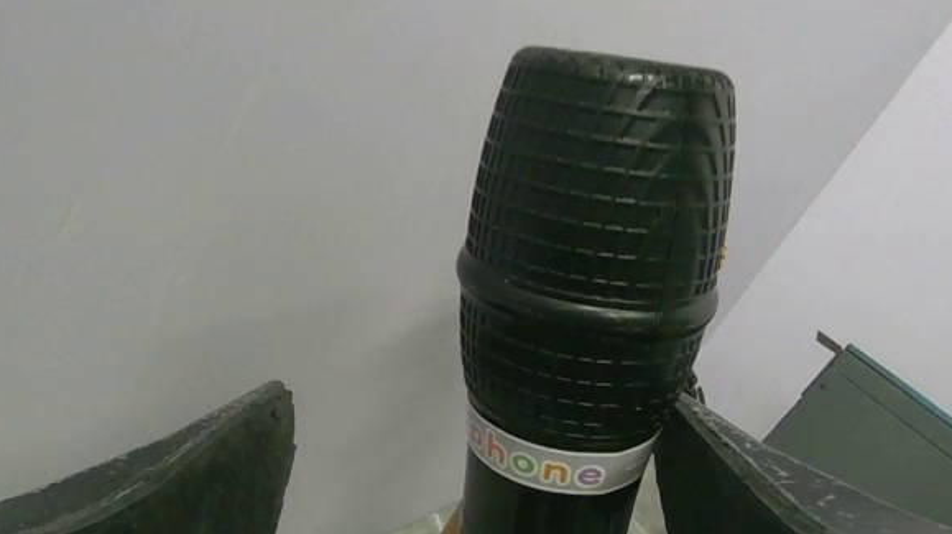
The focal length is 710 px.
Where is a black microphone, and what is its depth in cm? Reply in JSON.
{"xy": [589, 258], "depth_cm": 10.5}
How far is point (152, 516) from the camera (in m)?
0.09
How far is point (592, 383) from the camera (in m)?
0.11
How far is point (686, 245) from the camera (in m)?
0.11
